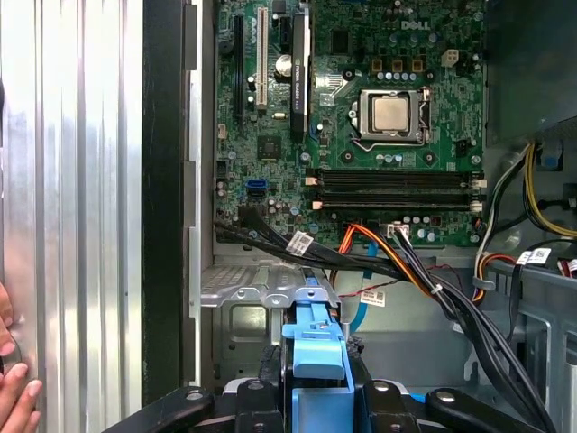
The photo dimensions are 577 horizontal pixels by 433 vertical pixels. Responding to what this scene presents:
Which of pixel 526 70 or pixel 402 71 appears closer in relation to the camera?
pixel 526 70

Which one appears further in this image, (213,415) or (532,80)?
(532,80)

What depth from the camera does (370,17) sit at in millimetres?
322

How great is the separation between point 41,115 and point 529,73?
42.9 cm

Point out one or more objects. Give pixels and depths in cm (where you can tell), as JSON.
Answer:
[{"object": "motherboard", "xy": [361, 135], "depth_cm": 32.0}, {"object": "table", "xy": [82, 180], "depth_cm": 34.0}, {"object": "cables", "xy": [406, 265]}]

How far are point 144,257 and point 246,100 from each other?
199 millimetres

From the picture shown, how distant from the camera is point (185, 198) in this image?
0.171 meters

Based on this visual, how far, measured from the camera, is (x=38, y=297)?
34.2cm

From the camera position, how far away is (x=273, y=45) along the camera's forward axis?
1.041ft

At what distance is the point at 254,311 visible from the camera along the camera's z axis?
0.341 m

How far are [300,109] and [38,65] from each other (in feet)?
0.886

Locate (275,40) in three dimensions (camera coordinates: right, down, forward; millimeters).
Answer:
(-11, -162, 318)

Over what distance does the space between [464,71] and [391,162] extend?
108 millimetres

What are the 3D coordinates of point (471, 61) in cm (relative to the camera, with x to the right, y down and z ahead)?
(16.8, -14.5, 32.2)

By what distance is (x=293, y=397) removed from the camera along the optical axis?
0.365ft

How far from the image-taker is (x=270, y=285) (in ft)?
0.709

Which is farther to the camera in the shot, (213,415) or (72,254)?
(72,254)

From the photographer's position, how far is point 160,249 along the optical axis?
167 millimetres
